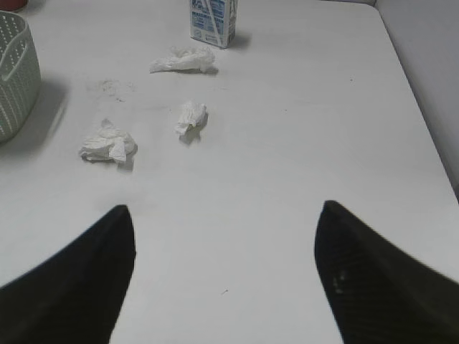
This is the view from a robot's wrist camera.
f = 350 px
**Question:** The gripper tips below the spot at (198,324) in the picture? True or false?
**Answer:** false

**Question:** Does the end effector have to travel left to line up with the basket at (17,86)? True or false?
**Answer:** true

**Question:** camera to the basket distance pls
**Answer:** 394 mm

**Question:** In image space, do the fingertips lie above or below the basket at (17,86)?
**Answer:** below

